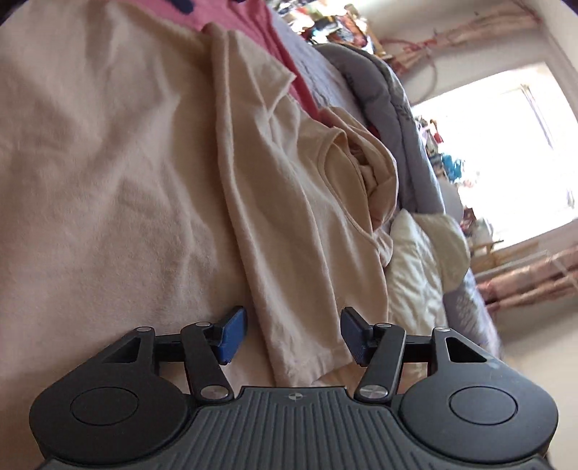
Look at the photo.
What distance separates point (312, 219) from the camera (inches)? 7.9 inches.
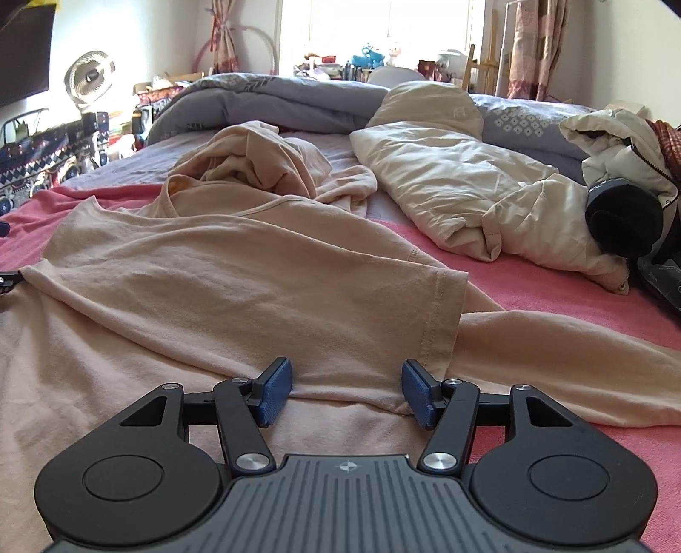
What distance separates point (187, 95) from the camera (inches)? 30.0 inches.
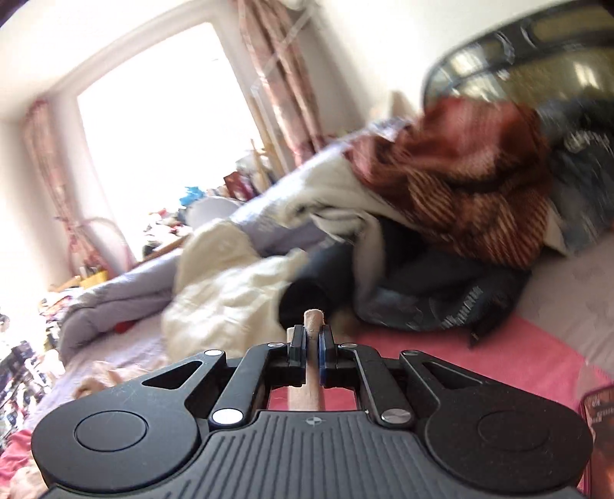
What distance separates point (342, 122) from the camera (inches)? 83.8 inches.
